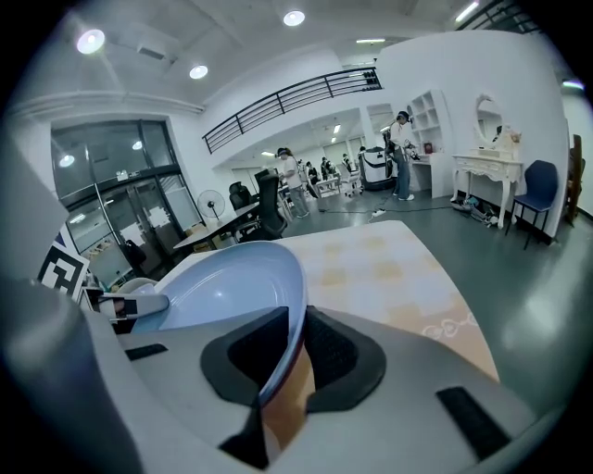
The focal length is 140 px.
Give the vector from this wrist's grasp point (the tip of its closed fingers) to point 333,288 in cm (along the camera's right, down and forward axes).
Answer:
(5.0, 0.9, 6.1)

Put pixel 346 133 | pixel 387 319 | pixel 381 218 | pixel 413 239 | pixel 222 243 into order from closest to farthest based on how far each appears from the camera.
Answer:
pixel 387 319, pixel 413 239, pixel 381 218, pixel 222 243, pixel 346 133

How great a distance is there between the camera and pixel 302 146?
5345 mm

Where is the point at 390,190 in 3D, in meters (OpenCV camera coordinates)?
(2.221, -1.176, 2.943)

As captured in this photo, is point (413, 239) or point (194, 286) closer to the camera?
point (194, 286)

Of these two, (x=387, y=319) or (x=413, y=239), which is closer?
(x=387, y=319)

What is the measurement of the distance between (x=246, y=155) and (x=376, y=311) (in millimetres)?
5719

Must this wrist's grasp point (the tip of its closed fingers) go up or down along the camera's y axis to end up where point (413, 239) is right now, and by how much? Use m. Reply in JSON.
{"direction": "up", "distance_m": 0.052}

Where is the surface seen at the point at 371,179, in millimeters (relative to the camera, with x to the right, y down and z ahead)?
(1802, -1487, 3114)

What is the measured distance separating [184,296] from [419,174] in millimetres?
3718

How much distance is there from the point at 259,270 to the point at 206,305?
8.0 centimetres

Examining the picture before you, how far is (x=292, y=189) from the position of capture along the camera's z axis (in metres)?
2.764

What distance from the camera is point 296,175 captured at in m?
2.617

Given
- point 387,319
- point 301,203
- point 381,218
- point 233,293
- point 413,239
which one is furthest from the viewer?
point 301,203

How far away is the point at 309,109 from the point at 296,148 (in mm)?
2401

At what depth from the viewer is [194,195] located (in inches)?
145.18

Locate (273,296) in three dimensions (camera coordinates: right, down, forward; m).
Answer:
(-0.024, 0.055, 0.126)

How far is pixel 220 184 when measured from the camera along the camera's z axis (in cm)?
456.2

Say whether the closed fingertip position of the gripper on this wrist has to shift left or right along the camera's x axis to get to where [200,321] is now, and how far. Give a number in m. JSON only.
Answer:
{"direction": "left", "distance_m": 0.105}

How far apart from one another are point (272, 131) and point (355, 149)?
3.702 metres

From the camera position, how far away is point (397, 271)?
155 mm

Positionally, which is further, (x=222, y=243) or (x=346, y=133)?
(x=346, y=133)

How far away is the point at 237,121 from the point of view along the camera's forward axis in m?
3.522

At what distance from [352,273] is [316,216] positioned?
2733mm

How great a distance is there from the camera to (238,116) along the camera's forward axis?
11.336 feet

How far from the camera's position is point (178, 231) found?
125.47 inches

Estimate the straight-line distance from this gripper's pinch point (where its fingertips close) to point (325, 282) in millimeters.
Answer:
85
